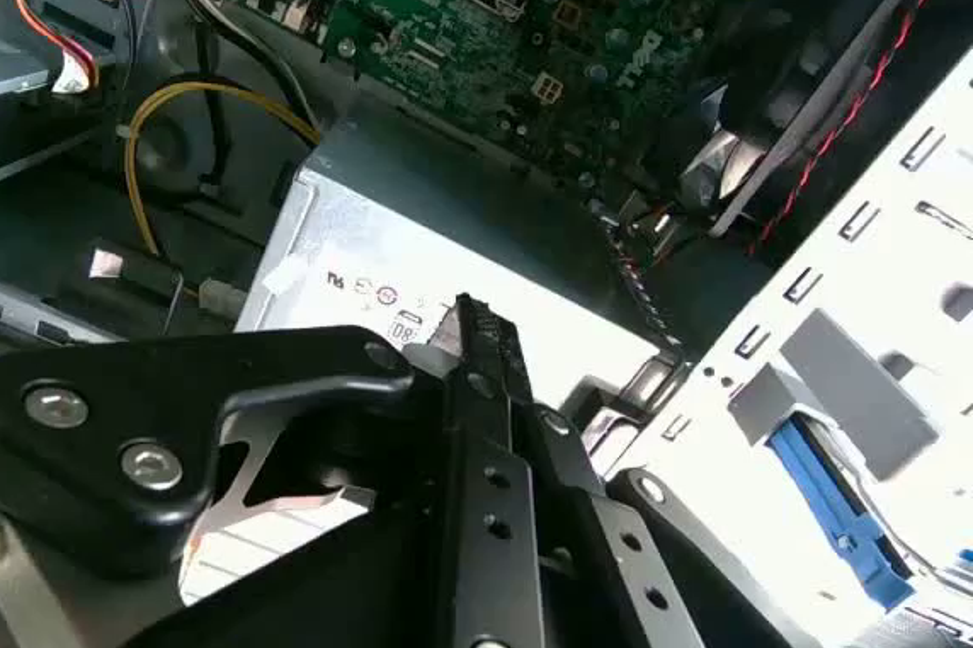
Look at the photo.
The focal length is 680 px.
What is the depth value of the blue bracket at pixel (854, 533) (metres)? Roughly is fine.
0.30 m from the camera.

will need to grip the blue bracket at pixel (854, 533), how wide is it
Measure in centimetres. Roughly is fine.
Roughly 2 cm.

